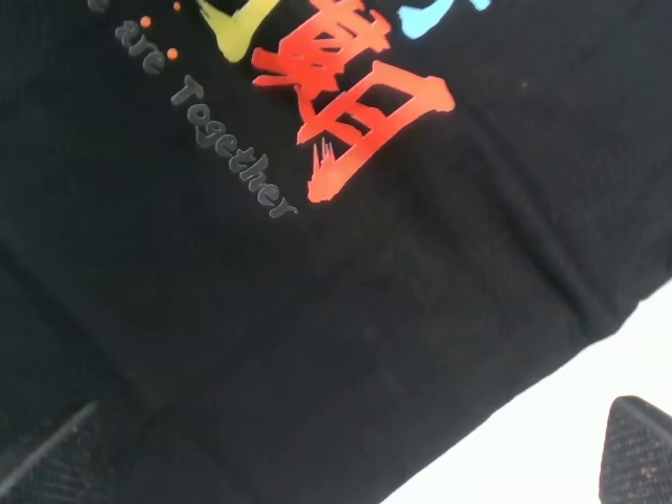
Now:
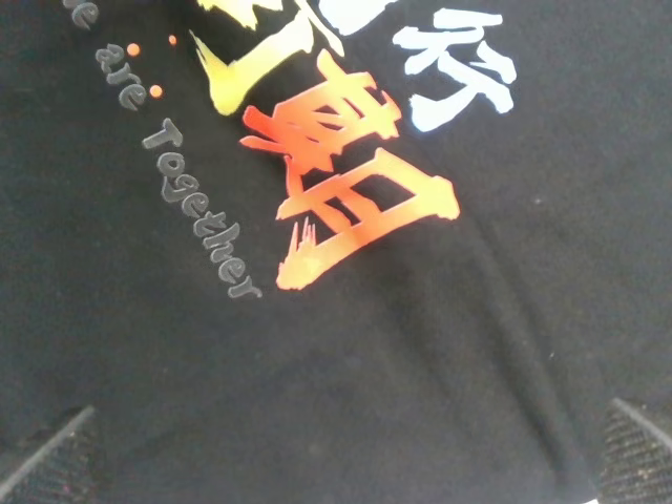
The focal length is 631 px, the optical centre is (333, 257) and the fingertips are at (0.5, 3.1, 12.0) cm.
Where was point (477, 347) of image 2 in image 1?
[489, 222]
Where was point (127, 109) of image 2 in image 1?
[151, 75]
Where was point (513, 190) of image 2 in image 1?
[501, 78]
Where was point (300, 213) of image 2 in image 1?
[317, 135]
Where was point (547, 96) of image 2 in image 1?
out of view
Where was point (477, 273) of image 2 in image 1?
[478, 157]
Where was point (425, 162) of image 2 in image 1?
[418, 66]
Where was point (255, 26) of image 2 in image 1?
out of view
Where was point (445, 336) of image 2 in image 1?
[460, 217]
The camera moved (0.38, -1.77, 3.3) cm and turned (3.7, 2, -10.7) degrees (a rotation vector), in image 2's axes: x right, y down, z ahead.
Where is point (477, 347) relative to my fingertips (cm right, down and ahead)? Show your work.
Match in image 1: (489, 222)
Lens distortion: small
Without the rotation = (489, 222) rotated by (-3.7, -2, 10.7) degrees = (466, 290)
Parallax in y = 290 - 347 = -57 px
Pixels from centre = 290 - 257 = 33 px
Depth = (focal length * move down - pixels from centre * move ahead) / parallax = (631 * (-1.77) - 33 * 3.3) / (-57) = (-1116.87 - 108.9) / (-57) = -1225.77 / (-57) = 21.5 cm
Right of the camera = (x - centre x) * depth / focal length = (477 - 333) * 21.5 / 631 = 4.9 cm
Down from the camera = (y - centre y) * depth / focal length = (347 - 257) * 21.5 / 631 = 3.1 cm
From the fingertips = (right, down, depth) - fingertips = (4.9, 3.1, 21.5) - (0.5, 3.1, 12.0) = (4.4, 0.0, 9.5) cm
Would closing now pinch that exact spot? no
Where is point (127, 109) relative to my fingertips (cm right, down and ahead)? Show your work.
Match in image 1: (151, 75)
Lens distortion: small
Without the rotation = (151, 75) rotated by (-3.7, -2, 10.7) degrees = (164, 84)
Parallax in x = 164 - 127 = 37 px
Pixels from centre = 164 - 333 = -169 px
Depth = (focal length * move right - pixels from centre * move ahead) / parallax = (631 * 0.38 - (-169) * 3.3) / 37 = (239.78 - (-557.7)) / 37 = 797.48 / 37 = 21.6 cm
Right of the camera = (x - centre x) * depth / focal length = (127 - 333) * 21.6 / 631 = -7.1 cm
Down from the camera = (y - centre y) * depth / focal length = (109 - 257) * 21.6 / 631 = -5.1 cm
From the fingertips = (right, down, depth) - fingertips = (-7.1, -5.1, 21.6) - (0.5, 3.1, 12.0) = (-7.6, -8.2, 9.6) cm
Would closing now pinch that exact spot? no
